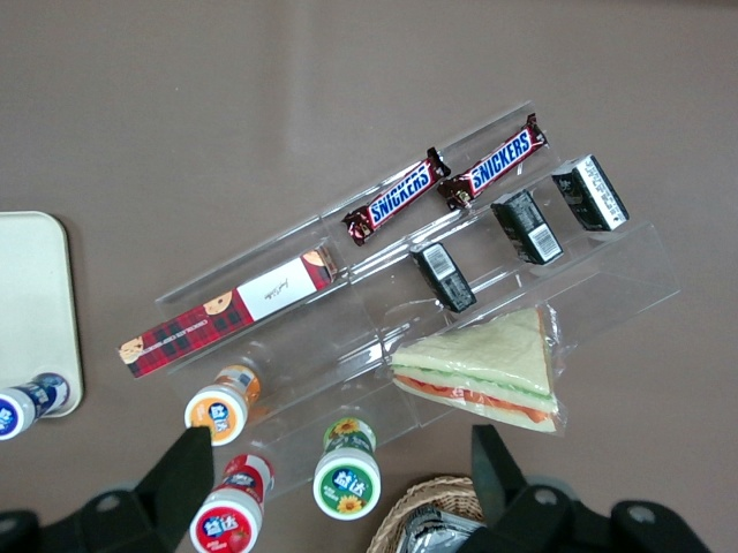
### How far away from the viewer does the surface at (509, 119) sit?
54.3 cm

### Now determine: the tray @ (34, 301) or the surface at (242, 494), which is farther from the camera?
The tray @ (34, 301)

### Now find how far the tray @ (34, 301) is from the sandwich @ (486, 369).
56.6 cm

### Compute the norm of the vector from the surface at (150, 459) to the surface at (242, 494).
29.5 cm

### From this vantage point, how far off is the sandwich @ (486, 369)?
35.0 cm

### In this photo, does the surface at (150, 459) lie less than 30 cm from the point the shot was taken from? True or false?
False

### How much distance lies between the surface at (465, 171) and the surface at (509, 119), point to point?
8.2 cm

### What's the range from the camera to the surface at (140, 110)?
54.0 cm

